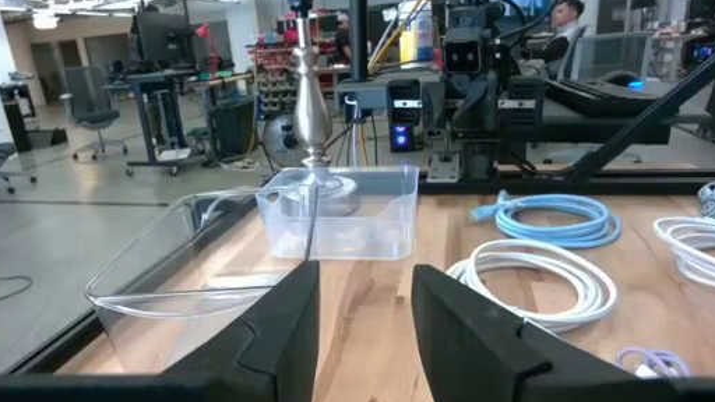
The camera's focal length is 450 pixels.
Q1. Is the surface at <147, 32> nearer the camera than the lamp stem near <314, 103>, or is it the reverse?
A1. The lamp stem near <314, 103>

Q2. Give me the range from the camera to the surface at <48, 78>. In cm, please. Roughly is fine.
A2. 446 cm

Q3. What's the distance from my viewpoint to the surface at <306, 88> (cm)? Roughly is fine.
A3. 65 cm

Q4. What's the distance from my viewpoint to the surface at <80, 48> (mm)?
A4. 4351 mm

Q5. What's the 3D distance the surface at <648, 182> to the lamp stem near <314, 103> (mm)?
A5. 449 mm

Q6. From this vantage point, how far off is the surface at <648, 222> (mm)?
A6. 500 mm

